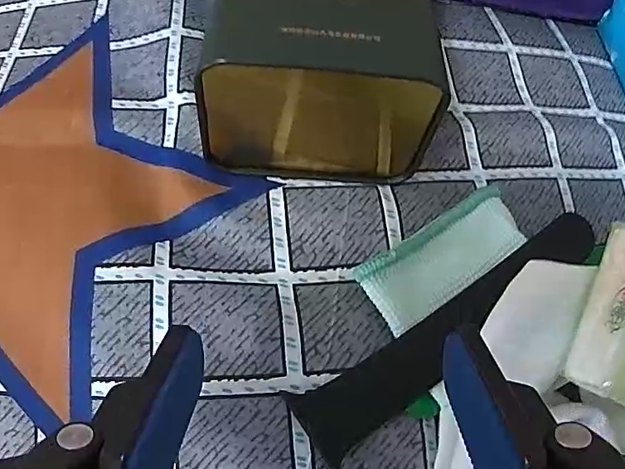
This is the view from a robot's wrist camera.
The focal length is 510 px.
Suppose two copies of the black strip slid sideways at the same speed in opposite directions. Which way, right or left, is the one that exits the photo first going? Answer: right
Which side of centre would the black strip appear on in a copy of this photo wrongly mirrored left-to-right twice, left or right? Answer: right
